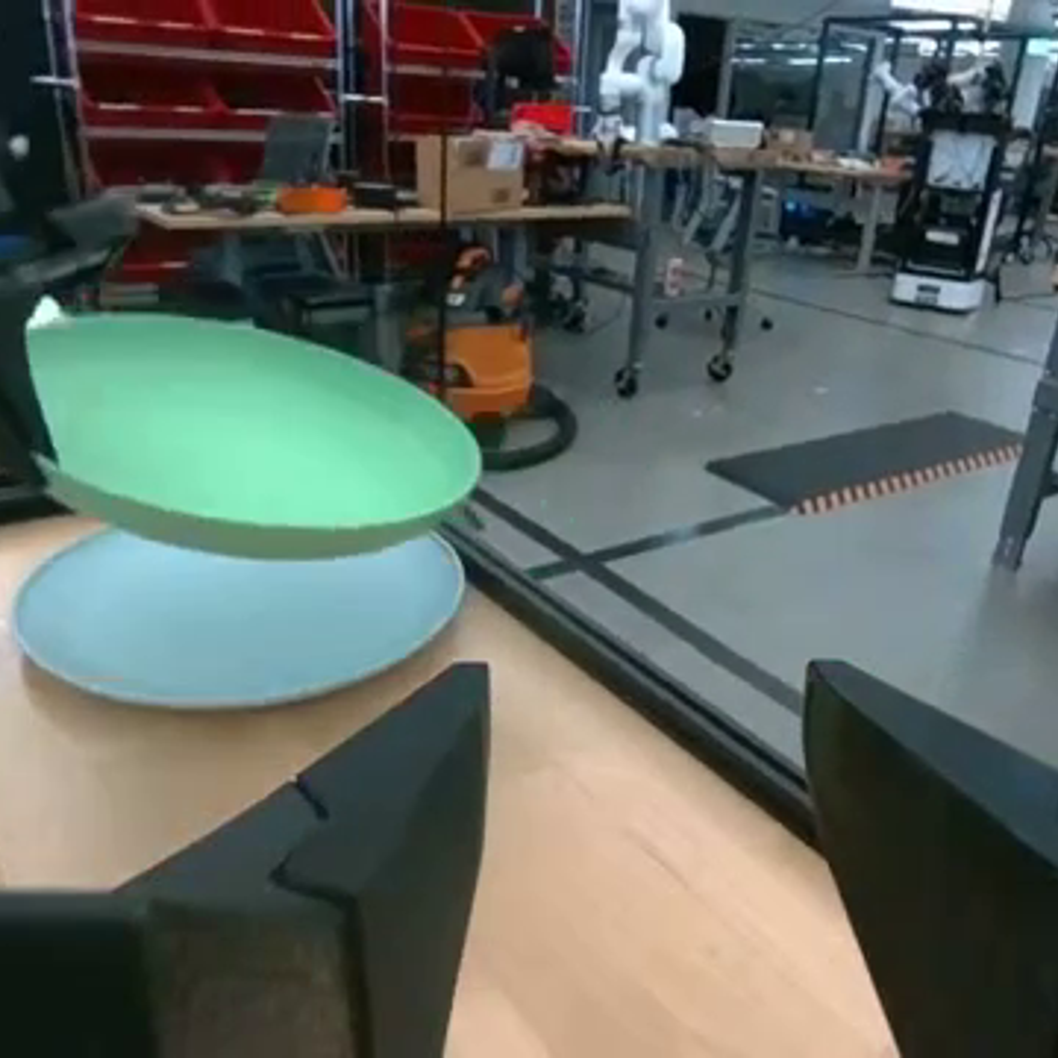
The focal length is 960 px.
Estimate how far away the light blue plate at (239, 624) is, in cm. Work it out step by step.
True span ≈ 24.4 cm
Opposite edges: (13, 618), (450, 622)
Span in pixels = √((450 − 13)² + (622 − 618)²) = 437 px
Depth = focal length × true span / span in pixels = 960 × 24.4 / 437 = 53.6 cm
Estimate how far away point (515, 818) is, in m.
0.434
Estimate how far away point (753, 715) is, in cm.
195.2
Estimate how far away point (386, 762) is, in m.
0.078
